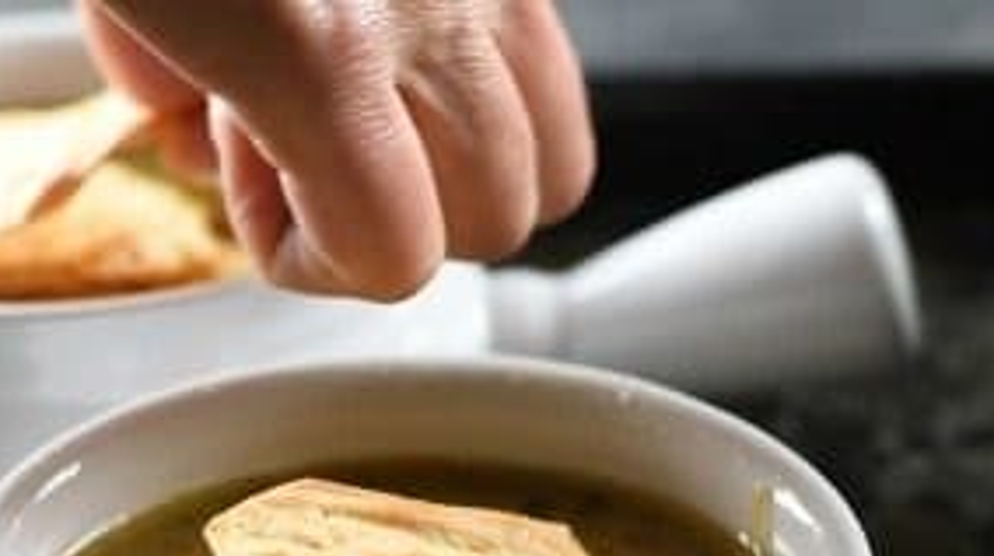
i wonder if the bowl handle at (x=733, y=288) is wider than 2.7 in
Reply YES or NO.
NO

